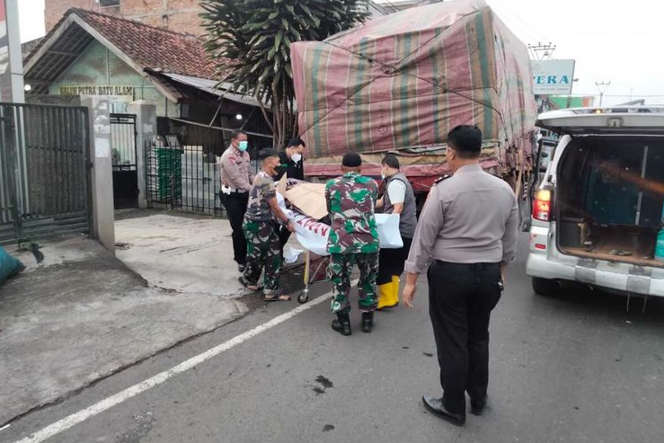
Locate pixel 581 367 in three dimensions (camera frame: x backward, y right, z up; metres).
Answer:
(-4.00, 1.93, -1.13)

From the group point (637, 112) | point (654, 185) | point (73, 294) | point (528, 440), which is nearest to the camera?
point (528, 440)

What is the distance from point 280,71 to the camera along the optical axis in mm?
9948

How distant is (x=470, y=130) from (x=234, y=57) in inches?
344

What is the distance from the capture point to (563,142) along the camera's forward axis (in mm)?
5539

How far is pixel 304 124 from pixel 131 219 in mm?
4703

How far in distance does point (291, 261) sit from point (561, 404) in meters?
3.53

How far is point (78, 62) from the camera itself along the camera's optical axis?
16.1 meters

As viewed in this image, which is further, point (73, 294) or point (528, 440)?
point (73, 294)

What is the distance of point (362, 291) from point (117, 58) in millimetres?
13679

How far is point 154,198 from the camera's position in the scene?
11684mm

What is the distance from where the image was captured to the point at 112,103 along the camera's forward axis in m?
14.1

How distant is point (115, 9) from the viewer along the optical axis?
93.0 ft

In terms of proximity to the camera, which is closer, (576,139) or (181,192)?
(576,139)

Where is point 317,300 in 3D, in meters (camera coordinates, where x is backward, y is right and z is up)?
(-5.59, -0.16, -0.85)

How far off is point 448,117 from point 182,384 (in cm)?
461

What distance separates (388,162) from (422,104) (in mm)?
1891

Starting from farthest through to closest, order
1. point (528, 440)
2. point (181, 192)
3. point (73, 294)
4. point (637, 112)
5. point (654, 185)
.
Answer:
point (181, 192), point (654, 185), point (73, 294), point (637, 112), point (528, 440)

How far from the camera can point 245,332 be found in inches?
184

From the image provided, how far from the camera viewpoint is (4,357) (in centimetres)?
399

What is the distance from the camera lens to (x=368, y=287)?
4732 mm

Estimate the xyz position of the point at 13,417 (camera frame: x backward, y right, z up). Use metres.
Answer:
(-3.23, -1.98, -1.22)

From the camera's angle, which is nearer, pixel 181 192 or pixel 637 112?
pixel 637 112
